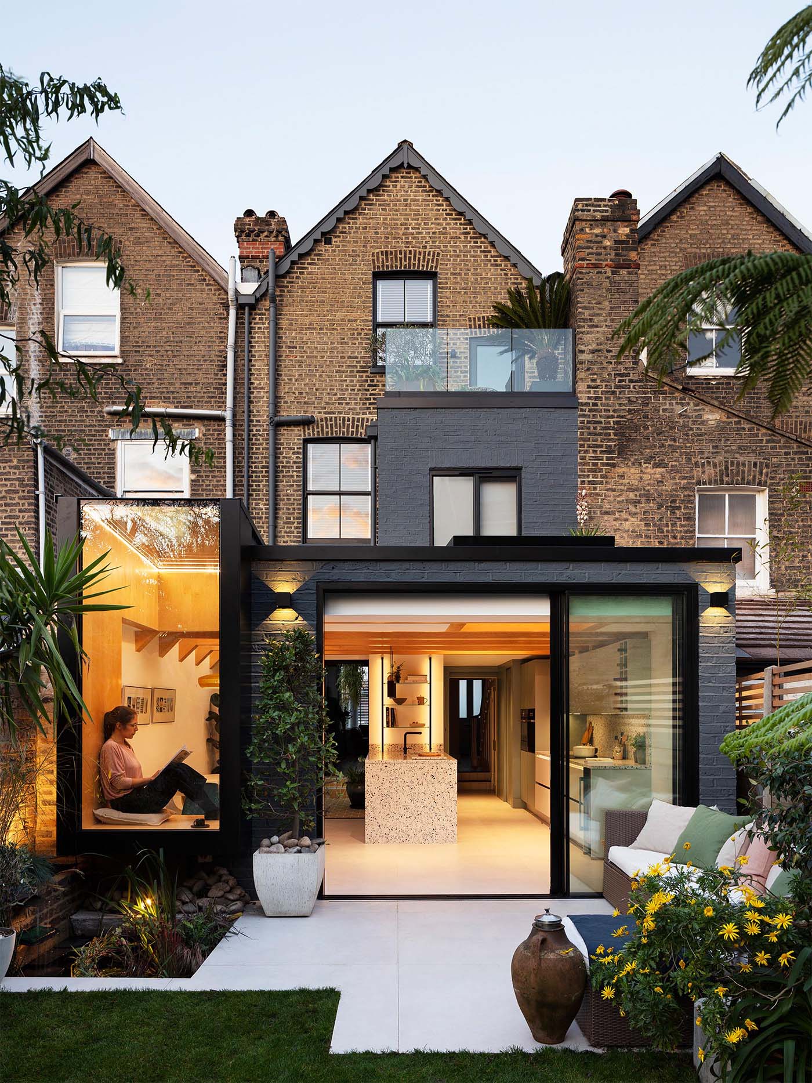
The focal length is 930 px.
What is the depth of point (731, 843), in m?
5.750
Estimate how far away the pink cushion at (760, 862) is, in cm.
538.7
